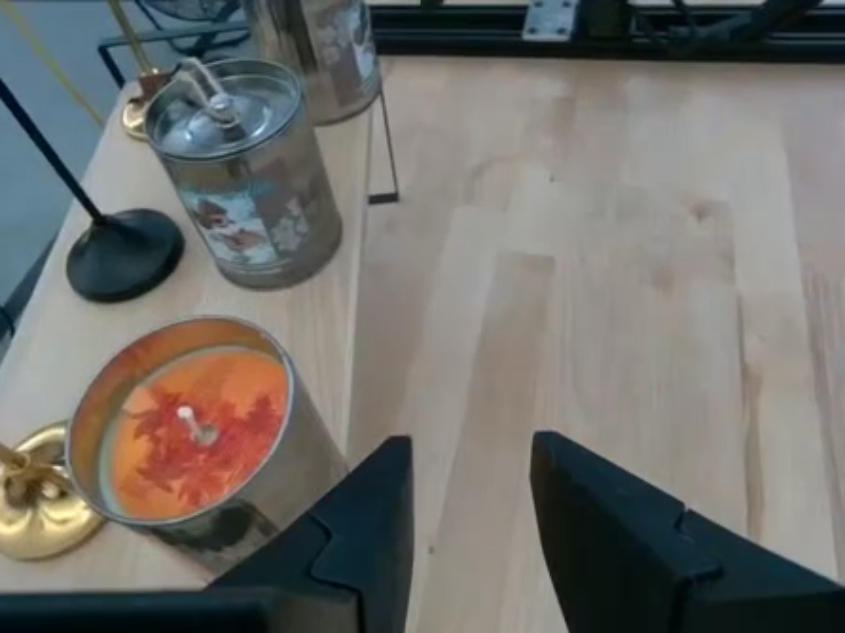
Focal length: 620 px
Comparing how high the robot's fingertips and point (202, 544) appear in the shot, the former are higher.
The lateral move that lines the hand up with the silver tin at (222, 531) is 66 mm to the left.
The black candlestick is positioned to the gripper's left.
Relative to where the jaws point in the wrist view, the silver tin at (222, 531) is 58 mm down.
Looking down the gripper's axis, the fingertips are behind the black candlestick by 248 mm.
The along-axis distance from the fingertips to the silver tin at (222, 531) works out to 55 mm.
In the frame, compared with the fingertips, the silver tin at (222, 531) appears lower.
